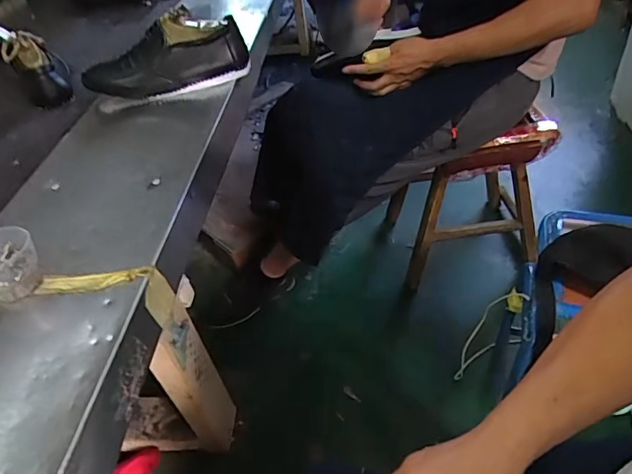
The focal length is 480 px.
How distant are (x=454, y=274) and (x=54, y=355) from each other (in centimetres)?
101.7

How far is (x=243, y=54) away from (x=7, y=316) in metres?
0.501

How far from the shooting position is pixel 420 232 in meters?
1.200

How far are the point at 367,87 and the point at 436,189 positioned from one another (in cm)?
28.5

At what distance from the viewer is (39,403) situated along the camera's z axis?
1.281 feet

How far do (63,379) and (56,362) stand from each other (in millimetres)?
20

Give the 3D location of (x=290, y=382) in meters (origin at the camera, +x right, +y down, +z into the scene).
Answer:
(-0.059, 0.340, 1.123)

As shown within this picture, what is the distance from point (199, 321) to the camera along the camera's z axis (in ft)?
4.323

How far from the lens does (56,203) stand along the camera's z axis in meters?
0.596

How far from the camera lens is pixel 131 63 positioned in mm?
742

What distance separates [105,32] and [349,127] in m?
0.628

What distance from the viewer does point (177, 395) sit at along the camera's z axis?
0.845m

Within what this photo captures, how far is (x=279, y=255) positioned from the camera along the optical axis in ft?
3.599

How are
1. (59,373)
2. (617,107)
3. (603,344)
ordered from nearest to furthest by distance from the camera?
(603,344) → (59,373) → (617,107)

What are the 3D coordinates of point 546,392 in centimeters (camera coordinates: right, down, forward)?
(18.3, 12.4, 37.0)

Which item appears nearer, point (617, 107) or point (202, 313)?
point (202, 313)

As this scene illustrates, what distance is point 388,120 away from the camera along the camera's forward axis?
0.988 m

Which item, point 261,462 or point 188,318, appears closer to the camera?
point 188,318

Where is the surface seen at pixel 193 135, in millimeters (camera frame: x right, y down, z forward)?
(-201, -168, 801)

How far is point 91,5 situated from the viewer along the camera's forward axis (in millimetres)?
1310

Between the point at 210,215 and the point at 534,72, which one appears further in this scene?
the point at 210,215

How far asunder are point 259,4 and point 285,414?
0.894m

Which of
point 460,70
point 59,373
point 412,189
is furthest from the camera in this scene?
point 412,189
